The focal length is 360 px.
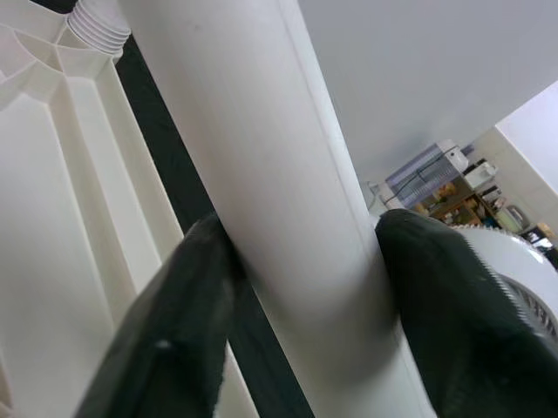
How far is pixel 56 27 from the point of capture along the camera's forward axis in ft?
1.018

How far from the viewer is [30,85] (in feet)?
0.885

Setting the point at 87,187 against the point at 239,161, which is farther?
the point at 87,187

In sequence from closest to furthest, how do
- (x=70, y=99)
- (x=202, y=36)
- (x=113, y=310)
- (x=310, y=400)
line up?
(x=202, y=36) < (x=310, y=400) < (x=113, y=310) < (x=70, y=99)

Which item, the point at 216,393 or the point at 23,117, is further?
the point at 23,117

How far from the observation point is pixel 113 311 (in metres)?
0.212

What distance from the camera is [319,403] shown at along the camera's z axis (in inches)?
3.41

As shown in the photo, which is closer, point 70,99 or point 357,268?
point 357,268

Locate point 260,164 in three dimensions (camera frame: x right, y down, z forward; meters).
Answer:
(-0.004, -0.009, 0.071)

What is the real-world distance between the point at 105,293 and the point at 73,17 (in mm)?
266

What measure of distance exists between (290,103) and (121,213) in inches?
8.63

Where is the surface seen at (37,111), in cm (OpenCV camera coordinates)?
(-18.6, -7.2, 26.2)

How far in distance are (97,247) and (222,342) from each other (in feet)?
0.636

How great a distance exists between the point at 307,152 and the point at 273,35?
24 millimetres

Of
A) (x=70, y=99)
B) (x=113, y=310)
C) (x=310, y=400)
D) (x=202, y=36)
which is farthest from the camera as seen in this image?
(x=70, y=99)

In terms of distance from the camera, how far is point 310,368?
8.4 centimetres

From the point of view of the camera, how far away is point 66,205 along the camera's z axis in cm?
23.3

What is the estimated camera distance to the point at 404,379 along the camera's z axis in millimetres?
84

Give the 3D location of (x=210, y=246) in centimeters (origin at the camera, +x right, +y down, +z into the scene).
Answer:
(-1.5, 0.8, 7.4)

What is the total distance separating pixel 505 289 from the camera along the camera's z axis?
60 millimetres

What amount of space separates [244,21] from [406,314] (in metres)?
0.068

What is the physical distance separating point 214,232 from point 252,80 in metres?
0.034

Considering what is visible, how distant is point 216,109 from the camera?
6.9cm
